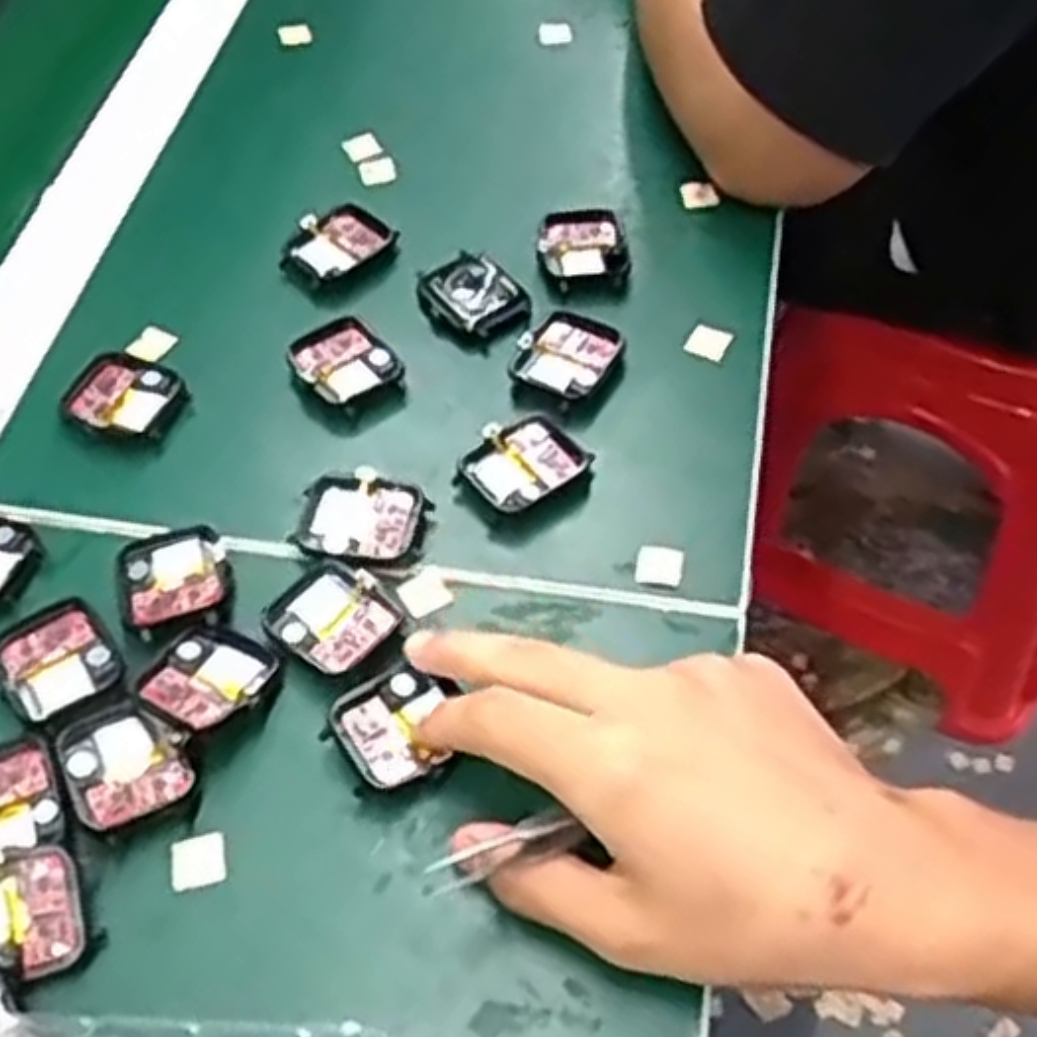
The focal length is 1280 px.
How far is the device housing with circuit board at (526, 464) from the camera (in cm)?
48.7
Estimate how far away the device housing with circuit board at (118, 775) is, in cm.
41.4
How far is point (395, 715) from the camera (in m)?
0.41
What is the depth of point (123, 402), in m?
0.51
